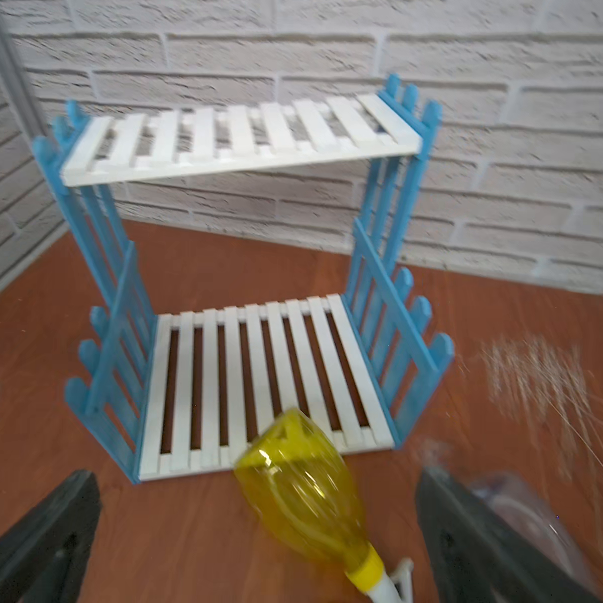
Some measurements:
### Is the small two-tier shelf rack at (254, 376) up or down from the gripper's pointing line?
down

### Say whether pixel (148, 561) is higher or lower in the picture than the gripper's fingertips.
lower

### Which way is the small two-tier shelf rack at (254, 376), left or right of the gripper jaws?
left

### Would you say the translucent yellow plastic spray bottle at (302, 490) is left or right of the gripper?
right

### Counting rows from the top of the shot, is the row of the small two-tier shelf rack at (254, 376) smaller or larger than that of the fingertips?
smaller

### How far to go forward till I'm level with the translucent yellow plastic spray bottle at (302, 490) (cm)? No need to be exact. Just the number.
12

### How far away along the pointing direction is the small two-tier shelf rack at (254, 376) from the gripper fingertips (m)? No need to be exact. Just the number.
0.29

